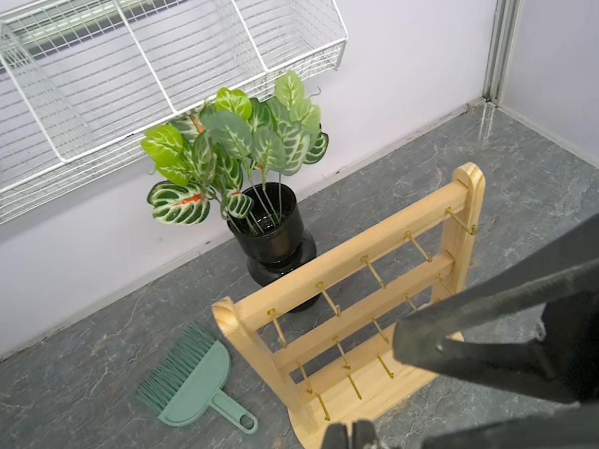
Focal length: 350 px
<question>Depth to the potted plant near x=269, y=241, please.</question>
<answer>About 43.5 cm.</answer>
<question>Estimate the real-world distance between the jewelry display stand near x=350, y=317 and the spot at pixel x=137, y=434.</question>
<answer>I'd say 37.5 cm.</answer>
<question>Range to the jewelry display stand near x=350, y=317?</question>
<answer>32.5 cm, roughly.</answer>
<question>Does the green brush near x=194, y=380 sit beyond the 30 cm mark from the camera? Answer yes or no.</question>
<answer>yes</answer>
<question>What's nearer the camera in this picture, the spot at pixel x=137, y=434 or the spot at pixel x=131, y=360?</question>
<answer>The spot at pixel x=137, y=434 sits closer.</answer>
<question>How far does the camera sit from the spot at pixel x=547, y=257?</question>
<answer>Maybe 9.4 cm.</answer>
